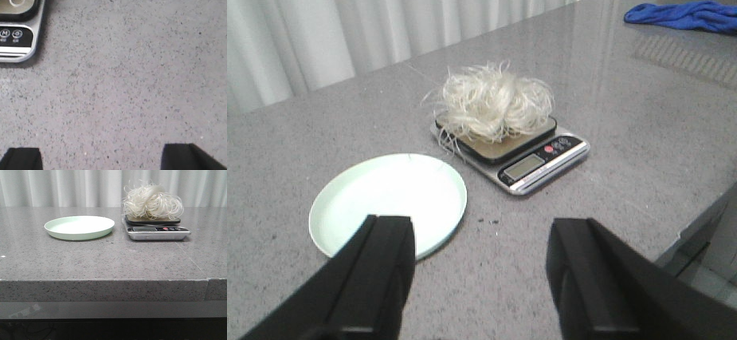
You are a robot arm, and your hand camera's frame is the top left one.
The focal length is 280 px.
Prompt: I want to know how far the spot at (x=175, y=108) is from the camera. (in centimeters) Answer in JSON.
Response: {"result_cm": 30.6}

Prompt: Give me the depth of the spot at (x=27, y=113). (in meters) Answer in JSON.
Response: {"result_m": 0.295}

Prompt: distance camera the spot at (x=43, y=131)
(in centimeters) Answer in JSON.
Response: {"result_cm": 28.5}

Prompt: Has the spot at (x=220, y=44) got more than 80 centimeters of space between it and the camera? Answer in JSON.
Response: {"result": false}

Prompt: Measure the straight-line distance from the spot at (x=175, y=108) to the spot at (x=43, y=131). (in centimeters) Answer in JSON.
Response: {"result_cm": 14.0}

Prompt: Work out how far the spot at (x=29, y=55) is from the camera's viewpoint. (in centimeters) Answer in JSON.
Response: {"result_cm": 31.6}

